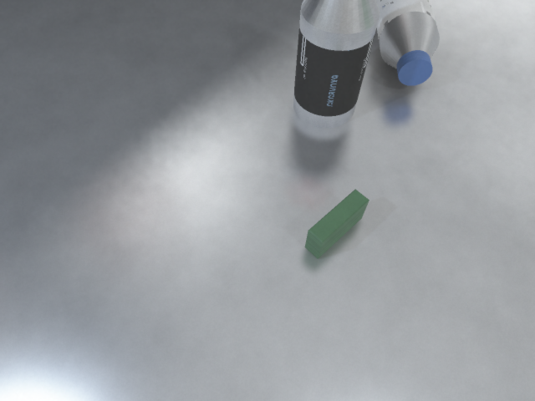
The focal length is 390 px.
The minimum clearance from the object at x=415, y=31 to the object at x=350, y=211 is 0.14 m.
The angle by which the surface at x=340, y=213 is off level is 0 degrees.
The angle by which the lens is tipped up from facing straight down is 32 degrees.
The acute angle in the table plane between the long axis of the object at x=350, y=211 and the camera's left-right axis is 43 degrees.
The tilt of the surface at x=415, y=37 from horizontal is 30 degrees.
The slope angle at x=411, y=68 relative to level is 90 degrees.
